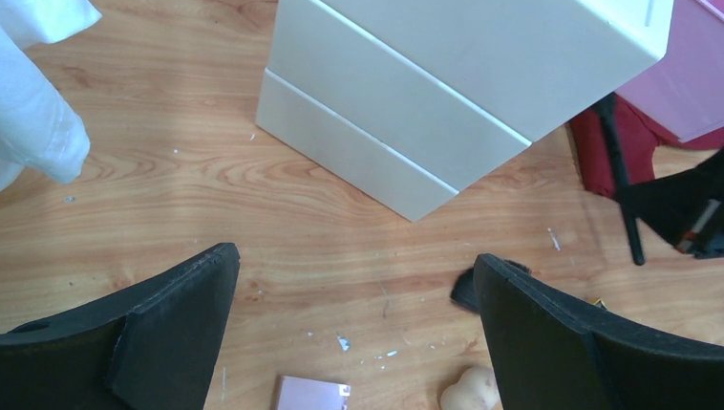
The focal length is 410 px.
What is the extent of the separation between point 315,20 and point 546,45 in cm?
12.5

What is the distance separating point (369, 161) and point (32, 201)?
0.809 ft

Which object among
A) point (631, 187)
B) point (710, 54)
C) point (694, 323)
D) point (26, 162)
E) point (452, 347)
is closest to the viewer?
point (26, 162)

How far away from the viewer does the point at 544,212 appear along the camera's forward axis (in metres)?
0.442

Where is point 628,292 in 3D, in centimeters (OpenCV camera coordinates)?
(28.7, 9.5, 44.4)

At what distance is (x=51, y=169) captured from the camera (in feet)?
0.546

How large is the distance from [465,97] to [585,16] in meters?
0.073

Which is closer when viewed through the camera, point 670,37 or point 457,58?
point 457,58

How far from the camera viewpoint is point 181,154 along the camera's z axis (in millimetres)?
336

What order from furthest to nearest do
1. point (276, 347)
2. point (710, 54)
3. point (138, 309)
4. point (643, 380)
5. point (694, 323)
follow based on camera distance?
1. point (694, 323)
2. point (276, 347)
3. point (710, 54)
4. point (138, 309)
5. point (643, 380)

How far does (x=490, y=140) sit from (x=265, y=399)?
0.778ft

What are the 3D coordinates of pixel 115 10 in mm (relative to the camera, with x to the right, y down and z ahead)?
(-218, -172, 358)

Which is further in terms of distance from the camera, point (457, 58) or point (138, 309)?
point (457, 58)

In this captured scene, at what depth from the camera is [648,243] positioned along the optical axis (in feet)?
1.573

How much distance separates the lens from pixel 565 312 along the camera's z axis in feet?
0.298

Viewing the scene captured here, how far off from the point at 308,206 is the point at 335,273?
0.062 metres

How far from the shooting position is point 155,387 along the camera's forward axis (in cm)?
9.0

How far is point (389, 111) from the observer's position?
0.272 m

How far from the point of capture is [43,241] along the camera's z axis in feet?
0.927

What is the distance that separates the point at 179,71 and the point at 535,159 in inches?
14.81

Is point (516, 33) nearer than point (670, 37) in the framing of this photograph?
Yes

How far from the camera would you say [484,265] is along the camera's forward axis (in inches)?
5.44

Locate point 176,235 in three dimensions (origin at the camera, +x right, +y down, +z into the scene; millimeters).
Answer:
(-143, 23, 313)
